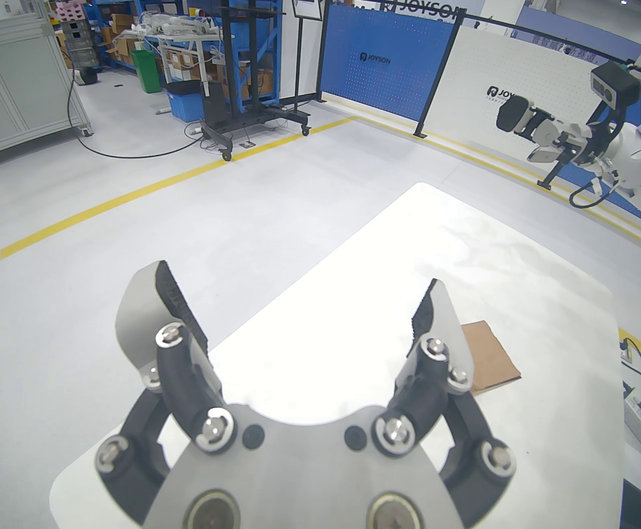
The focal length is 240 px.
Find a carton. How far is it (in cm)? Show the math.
Position in the image: (488, 357)
Endpoints: (483, 320), (496, 387)
Apparent size = sqrt((496 - 483)**2 + (387 - 320)**2) = 68 px
Physical size ~ 8.8 cm
Distance from the camera = focal length * physical size / apparent size = 240 * 8.8 / 68 = 31.1 cm
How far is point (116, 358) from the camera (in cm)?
87.8
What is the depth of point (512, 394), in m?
0.354
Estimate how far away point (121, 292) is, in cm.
106.4
